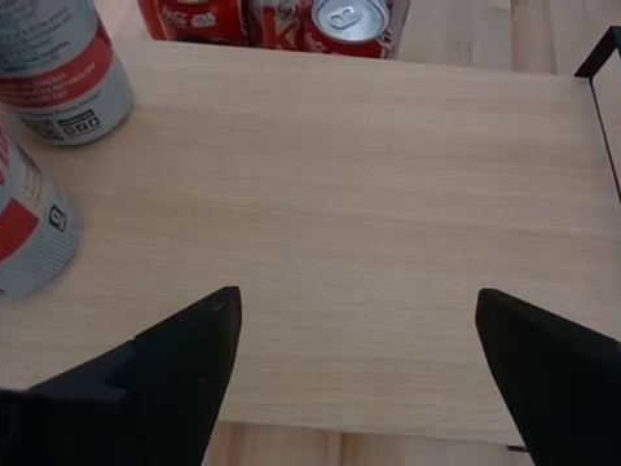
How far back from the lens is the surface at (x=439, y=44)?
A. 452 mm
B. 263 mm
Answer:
A
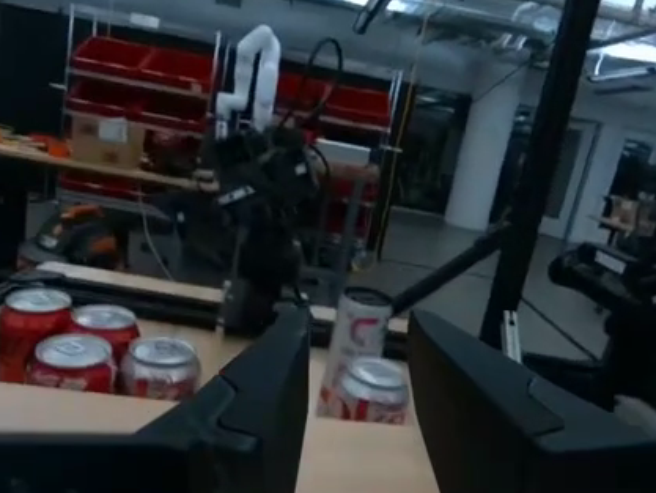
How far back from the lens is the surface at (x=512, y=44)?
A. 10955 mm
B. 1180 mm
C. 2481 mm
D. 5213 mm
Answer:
D
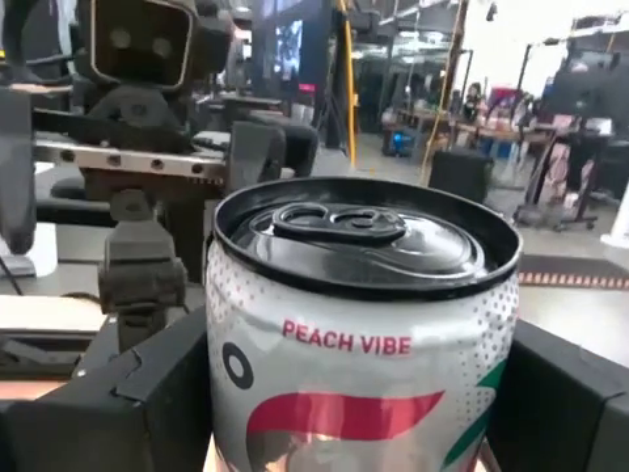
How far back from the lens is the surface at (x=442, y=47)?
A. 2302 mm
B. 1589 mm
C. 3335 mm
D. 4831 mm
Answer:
D
